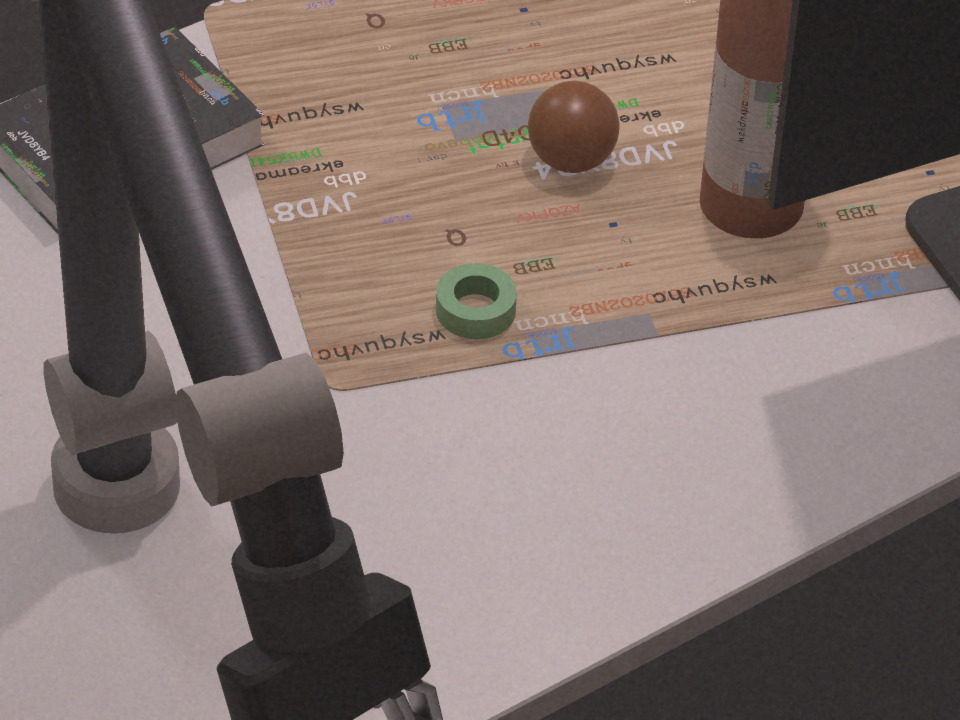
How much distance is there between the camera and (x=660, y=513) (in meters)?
2.350

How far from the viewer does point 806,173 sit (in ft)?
7.672

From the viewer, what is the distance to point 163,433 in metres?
2.339

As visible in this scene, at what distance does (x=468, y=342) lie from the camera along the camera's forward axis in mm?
2452

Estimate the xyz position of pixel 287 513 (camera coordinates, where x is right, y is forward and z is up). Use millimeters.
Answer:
(-100, 1837, -80)

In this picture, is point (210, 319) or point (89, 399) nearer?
point (210, 319)

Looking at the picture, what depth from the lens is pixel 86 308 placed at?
2196 mm

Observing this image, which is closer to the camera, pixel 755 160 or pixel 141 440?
pixel 141 440

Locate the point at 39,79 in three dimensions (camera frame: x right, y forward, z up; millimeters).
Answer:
(-452, 3616, 288)

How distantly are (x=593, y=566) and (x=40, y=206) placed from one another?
505 mm

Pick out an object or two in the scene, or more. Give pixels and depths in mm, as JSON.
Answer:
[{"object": "ball", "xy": [573, 126], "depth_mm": 2526}]

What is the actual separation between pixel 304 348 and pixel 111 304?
27.6 centimetres

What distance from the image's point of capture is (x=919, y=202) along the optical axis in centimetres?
254.9

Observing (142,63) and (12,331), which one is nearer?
(142,63)

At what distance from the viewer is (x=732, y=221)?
252.6 centimetres

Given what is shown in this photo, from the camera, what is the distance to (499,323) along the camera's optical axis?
2.450 metres

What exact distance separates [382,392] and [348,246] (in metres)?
0.143

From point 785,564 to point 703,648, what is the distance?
31.84 inches
